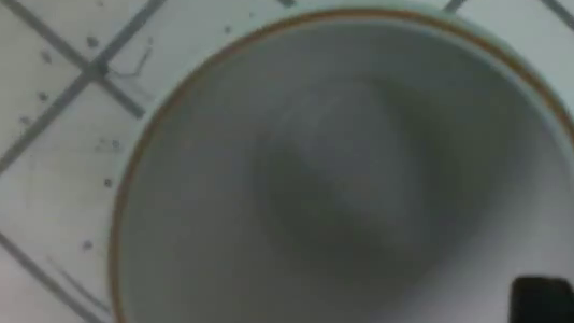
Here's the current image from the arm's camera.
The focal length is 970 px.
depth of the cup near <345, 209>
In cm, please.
21.8 centimeters

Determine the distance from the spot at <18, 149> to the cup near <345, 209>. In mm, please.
72 millimeters

